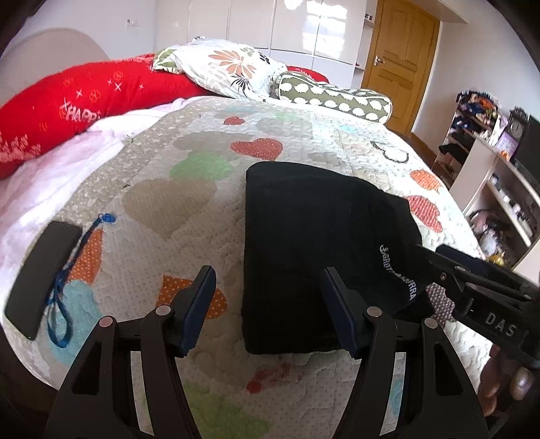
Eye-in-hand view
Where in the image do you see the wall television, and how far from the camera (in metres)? not in frame
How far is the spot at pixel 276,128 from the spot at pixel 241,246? 0.316 m
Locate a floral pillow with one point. 229,68
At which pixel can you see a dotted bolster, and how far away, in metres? 337,94, 0.567 m
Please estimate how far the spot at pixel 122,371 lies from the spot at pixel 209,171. 0.275 m
